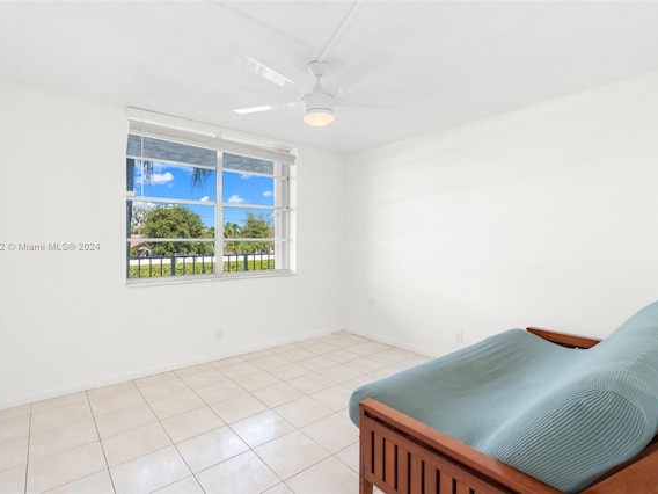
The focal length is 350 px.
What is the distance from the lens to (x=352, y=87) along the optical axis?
2.82 m

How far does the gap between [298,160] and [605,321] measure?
356 cm

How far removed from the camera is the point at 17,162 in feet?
9.05

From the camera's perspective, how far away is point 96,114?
3.11m

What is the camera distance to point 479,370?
2.07 m

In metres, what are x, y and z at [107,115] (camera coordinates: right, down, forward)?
(-2.00, -1.19, 3.16)

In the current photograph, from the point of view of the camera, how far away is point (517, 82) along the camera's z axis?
279 centimetres

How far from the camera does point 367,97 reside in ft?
9.86

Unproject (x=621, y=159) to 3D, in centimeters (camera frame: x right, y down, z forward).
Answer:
(227, -68, 280)

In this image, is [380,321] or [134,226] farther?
[380,321]

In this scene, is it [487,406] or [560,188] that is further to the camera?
[560,188]

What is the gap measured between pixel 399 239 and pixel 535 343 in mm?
2190

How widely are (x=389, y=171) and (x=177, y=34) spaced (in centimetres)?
295

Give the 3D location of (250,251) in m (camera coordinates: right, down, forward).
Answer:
(-0.99, 0.05, 4.47)

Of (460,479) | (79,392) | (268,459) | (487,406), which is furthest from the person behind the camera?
(79,392)

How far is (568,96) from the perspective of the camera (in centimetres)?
304

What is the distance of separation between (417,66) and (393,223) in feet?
7.31

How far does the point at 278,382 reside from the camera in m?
3.27

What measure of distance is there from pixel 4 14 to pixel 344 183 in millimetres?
3815

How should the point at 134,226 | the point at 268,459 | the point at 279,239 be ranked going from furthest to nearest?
the point at 279,239
the point at 134,226
the point at 268,459

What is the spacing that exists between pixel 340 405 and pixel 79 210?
2.77 metres

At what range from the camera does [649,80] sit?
268 centimetres

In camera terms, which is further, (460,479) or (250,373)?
(250,373)
